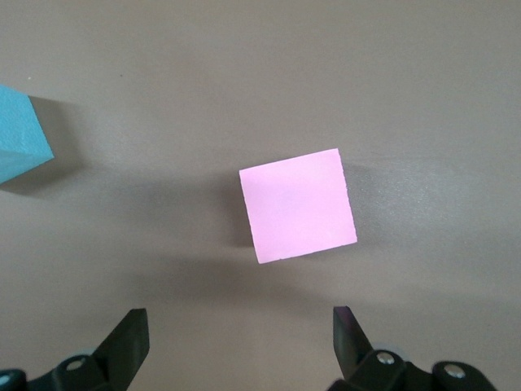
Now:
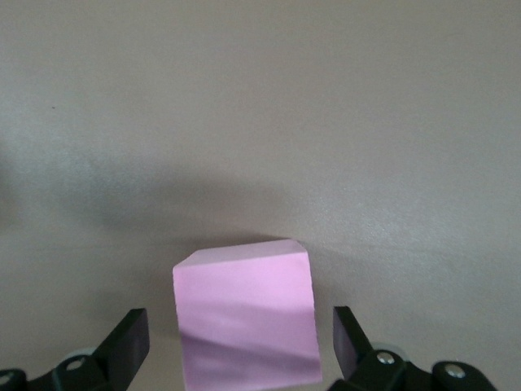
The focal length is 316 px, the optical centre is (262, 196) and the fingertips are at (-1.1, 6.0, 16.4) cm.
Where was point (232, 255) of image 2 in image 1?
[279, 163]
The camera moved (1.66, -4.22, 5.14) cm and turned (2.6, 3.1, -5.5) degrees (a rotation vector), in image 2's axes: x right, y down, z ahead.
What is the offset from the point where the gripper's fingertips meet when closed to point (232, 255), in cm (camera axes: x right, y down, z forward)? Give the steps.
Match in image 1: (279, 163)
Lens distortion: small
With the camera's turn undone = (279, 163) rotated by (-2.6, -3.1, 5.5) degrees = (264, 178)
Parallax in y = 178 - 255 = -77 px
Pixels from centre = 178 - 196 = -18 px
Depth = (focal length × move down - pixels from centre × move ahead) / parallax = (316 × (-4.22) - (-18) × 5.14) / (-77) = (-1333.52 - (-92.52)) / (-77) = -1241 / (-77) = 16.1 cm
Right of the camera = (x - centre x) × depth / focal length = (232 - 262) × 16.1 / 316 = -1.5 cm
Down from the camera = (y - centre y) × depth / focal length = (255 - 196) × 16.1 / 316 = 3.0 cm
From the fingertips = (right, down, depth) - fingertips = (-1.5, 3.0, 16.1) - (-1.1, 6.0, 16.4) = (-0.4, -3.0, -0.3) cm
Is that point where the fingertips would close? no
